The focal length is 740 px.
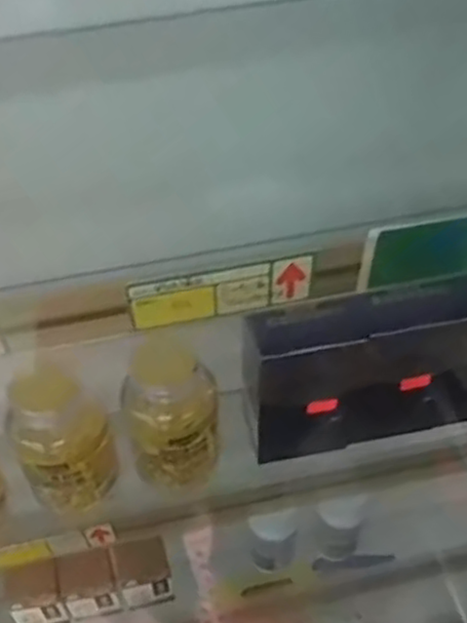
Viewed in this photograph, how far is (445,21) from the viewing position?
609 millimetres

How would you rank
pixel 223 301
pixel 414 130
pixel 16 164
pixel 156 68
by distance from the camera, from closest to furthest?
pixel 223 301
pixel 414 130
pixel 156 68
pixel 16 164

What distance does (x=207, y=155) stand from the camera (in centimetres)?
79.7

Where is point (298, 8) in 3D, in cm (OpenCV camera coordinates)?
(5.3, -25.0, 66.5)

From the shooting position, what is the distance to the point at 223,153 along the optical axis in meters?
0.79

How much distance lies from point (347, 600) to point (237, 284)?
1162 mm

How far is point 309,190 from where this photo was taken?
779mm

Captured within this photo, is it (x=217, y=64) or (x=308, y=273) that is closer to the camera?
(x=308, y=273)

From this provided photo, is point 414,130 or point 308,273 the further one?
point 414,130

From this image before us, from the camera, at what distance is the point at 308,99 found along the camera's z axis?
0.72 meters

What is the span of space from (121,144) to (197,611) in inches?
41.11

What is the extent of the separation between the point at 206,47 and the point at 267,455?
391mm

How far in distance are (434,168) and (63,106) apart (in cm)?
38.4

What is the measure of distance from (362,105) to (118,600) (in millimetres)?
511

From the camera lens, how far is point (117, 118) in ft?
2.63

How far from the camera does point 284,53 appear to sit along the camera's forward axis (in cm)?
69.8

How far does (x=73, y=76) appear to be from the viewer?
78.8cm

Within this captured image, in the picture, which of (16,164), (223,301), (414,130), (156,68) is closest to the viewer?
(223,301)

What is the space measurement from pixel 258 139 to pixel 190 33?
0.11m

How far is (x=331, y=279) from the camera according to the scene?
38.9cm

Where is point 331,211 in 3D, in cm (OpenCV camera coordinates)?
(9.9, -9.9, 78.5)

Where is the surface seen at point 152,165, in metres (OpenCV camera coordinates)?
(-0.087, -0.153, 0.824)

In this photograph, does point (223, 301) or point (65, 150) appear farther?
point (65, 150)
